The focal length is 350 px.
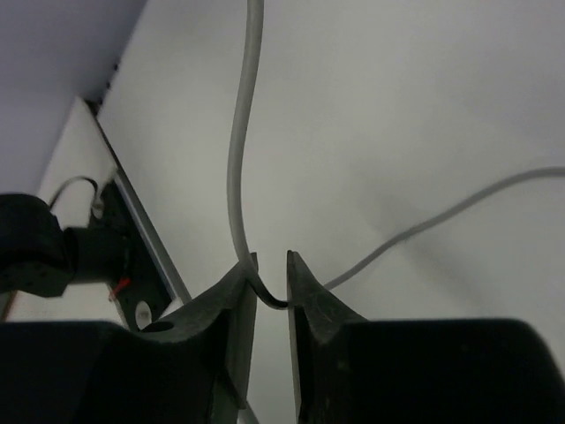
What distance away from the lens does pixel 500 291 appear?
172 millimetres

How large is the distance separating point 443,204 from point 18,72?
1.886 feet

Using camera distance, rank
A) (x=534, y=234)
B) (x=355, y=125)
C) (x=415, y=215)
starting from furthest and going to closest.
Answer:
(x=355, y=125) > (x=415, y=215) > (x=534, y=234)

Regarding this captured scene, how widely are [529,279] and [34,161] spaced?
0.691m

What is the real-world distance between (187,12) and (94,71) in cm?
24.9

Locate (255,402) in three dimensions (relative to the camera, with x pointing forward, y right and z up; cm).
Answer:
(26.9, -2.2, -14.5)

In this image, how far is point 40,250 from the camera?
295 millimetres

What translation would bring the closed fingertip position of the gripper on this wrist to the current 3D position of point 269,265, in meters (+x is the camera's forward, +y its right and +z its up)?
(0.121, -0.006, -0.020)

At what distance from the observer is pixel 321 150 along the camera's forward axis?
0.808ft

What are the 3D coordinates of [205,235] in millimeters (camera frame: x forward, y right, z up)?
(321, -73, -19)

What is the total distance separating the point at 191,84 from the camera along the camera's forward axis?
0.352 m

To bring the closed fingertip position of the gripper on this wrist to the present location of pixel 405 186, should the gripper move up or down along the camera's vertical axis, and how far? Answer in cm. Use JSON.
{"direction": "up", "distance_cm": 3.6}

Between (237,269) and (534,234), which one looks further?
(534,234)

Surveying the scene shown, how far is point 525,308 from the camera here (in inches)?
6.50

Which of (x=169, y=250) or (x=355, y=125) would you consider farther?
(x=169, y=250)

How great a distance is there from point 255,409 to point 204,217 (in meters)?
0.166

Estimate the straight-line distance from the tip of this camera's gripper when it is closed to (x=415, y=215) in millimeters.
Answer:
98

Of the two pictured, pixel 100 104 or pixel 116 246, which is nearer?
pixel 116 246

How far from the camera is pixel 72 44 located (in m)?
0.489

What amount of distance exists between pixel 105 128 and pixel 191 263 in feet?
0.868

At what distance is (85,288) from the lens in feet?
1.548

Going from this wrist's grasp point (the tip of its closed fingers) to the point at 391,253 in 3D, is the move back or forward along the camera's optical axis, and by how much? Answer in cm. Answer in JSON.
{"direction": "forward", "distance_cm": 6.0}

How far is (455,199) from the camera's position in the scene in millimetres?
188

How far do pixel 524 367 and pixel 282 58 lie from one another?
28.2 centimetres

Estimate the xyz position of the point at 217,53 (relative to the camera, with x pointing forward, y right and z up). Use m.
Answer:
(0.328, -0.063, 0.152)

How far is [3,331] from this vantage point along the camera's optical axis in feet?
0.109

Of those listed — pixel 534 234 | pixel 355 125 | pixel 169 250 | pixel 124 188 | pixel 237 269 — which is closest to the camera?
pixel 237 269
